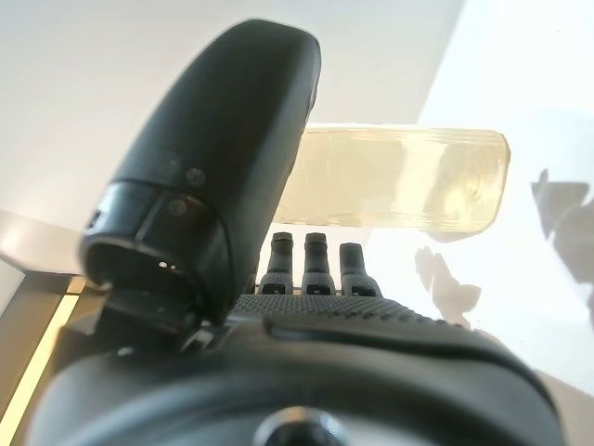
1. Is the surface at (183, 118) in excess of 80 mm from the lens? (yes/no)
No.
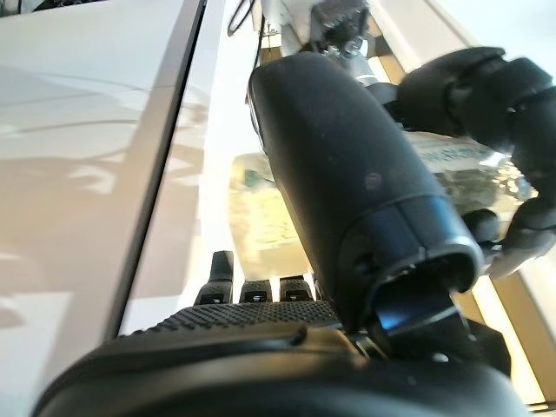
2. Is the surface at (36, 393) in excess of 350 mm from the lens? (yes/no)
No.
